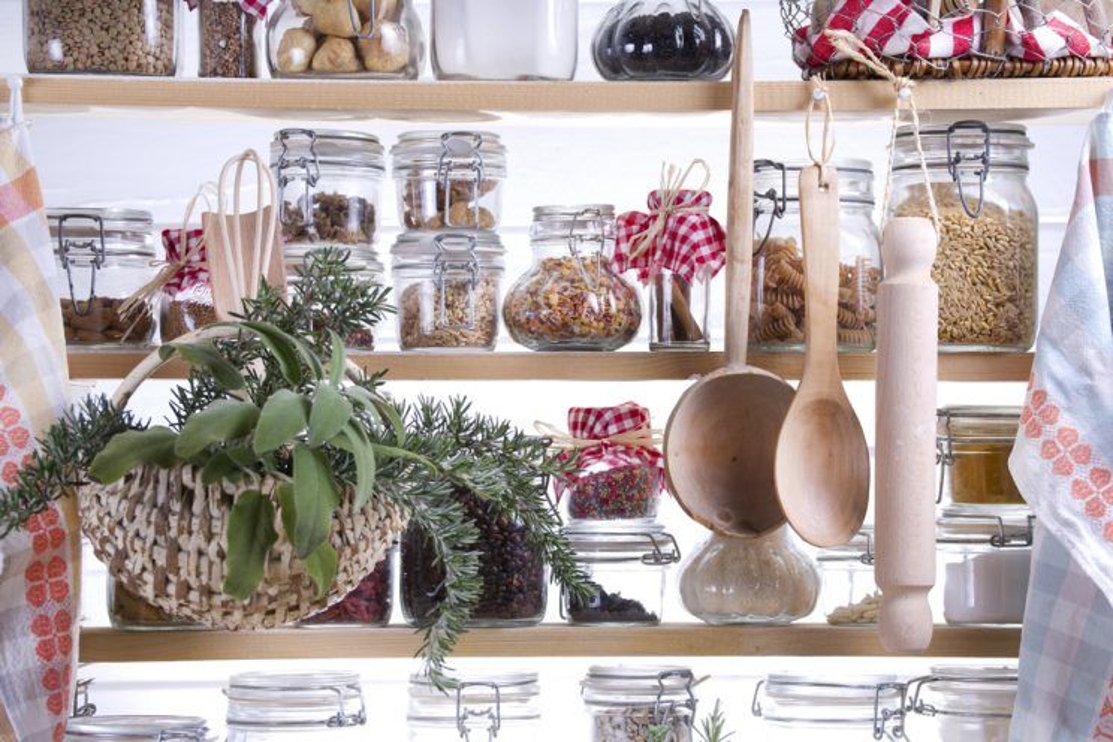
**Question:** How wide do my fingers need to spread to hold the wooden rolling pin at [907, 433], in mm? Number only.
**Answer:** 41

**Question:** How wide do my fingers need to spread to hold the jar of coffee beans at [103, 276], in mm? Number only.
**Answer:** 82

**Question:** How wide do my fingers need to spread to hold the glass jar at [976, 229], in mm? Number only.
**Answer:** 114

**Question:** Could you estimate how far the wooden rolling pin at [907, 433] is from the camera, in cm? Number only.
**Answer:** 154.2

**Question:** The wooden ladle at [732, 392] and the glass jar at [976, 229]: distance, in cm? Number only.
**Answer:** 23.1

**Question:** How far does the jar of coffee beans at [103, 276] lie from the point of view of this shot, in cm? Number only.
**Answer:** 172.2

